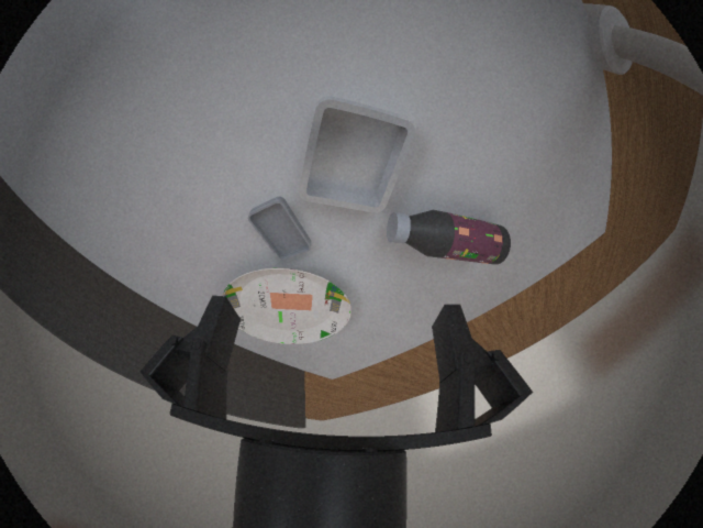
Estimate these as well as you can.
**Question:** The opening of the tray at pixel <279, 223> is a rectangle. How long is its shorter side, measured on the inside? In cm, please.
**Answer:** 3.8 centimetres

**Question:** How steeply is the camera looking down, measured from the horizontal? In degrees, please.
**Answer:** 45°

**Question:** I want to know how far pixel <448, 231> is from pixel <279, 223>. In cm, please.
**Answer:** 17.1 centimetres

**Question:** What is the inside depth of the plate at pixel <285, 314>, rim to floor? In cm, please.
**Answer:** 1.4 centimetres

